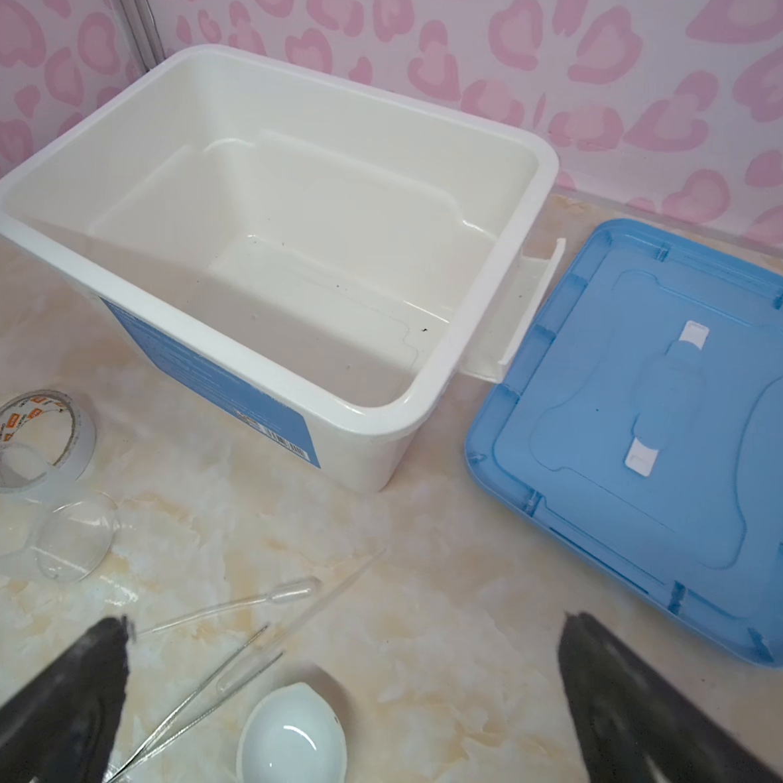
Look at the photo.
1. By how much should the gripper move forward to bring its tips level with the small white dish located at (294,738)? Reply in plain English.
Roughly 3.7 inches ahead of the tips.
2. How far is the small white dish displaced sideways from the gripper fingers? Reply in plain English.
Roughly 1.1 inches to the left for the small white dish.
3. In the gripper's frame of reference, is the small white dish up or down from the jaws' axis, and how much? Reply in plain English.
Shift 8.6 inches down to line up.
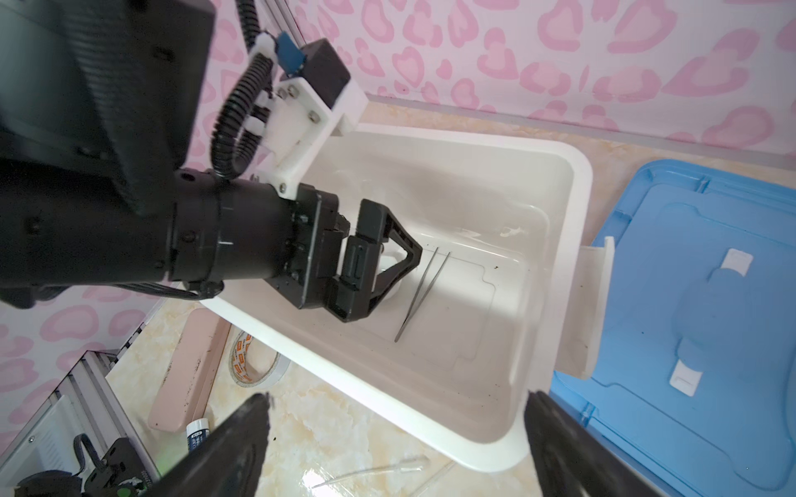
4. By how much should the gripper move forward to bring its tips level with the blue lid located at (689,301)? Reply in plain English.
Roughly 7.0 inches ahead of the tips.
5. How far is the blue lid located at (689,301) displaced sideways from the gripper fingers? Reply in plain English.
Roughly 12.5 inches to the right for the blue lid located at (689,301).
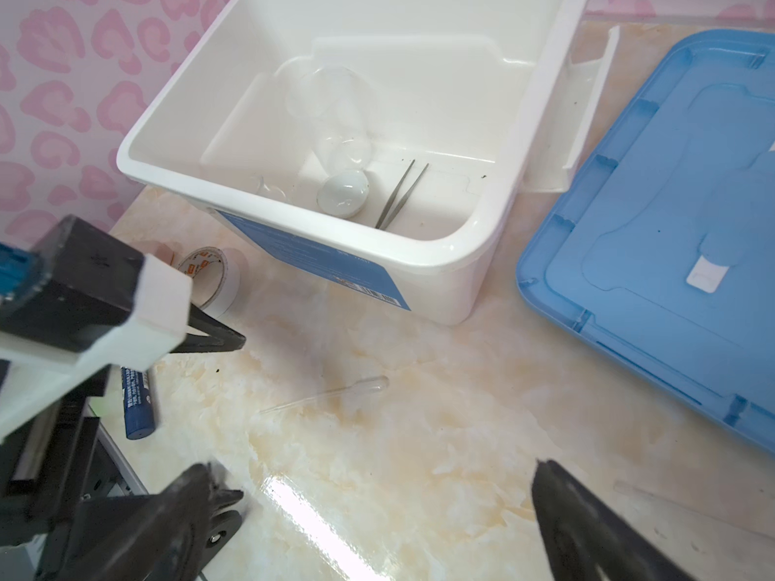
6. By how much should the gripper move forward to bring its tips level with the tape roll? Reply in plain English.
Roughly 13.4 inches ahead of the tips.
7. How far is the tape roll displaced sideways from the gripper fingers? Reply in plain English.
Roughly 8.0 inches to the left for the tape roll.
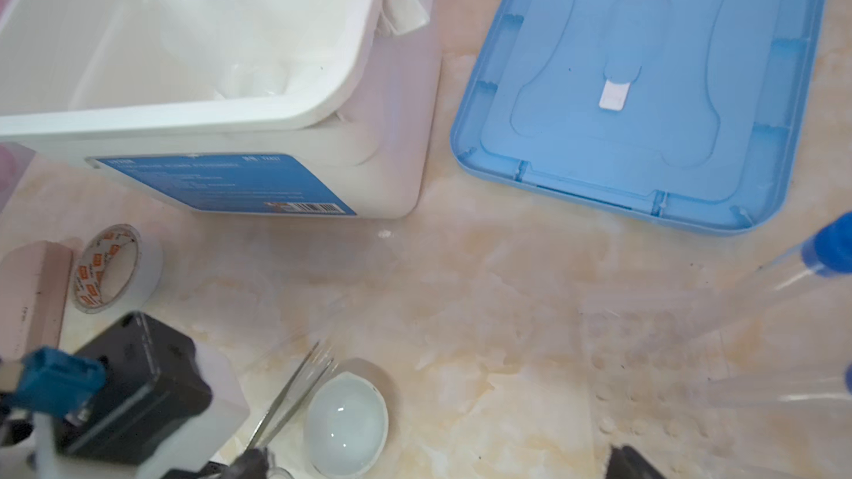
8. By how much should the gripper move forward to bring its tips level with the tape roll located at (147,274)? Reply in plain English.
Roughly 10.9 inches ahead of the tips.
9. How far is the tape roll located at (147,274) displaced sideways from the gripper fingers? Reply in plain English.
Roughly 11.1 inches to the left for the tape roll located at (147,274).
